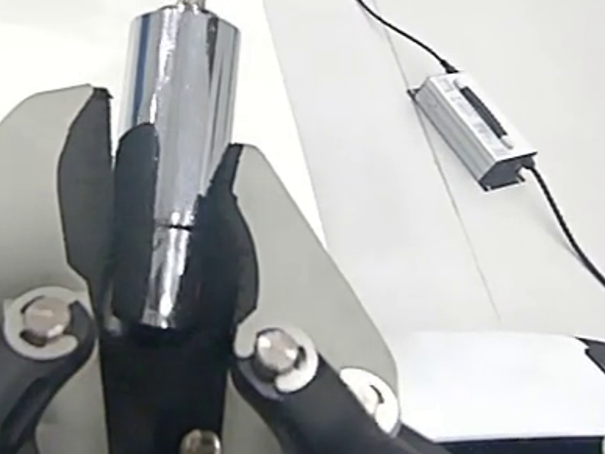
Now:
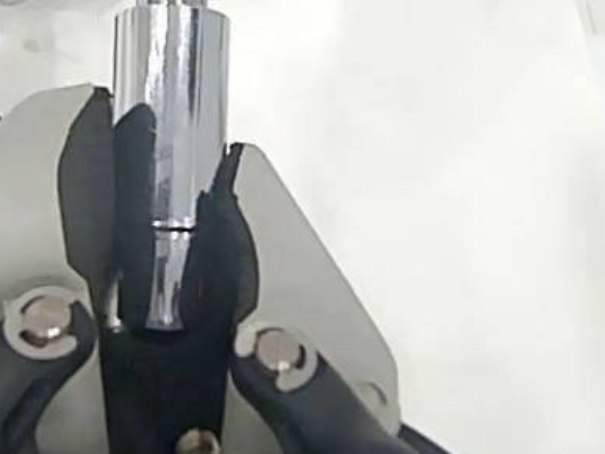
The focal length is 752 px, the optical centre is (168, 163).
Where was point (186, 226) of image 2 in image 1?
moved
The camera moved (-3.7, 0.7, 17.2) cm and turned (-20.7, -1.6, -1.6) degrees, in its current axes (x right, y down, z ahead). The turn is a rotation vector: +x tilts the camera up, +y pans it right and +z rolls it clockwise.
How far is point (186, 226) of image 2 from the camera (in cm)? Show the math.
Match in image 1: it moved, so can't triangulate
Depth by eye ≈ 11.5 cm
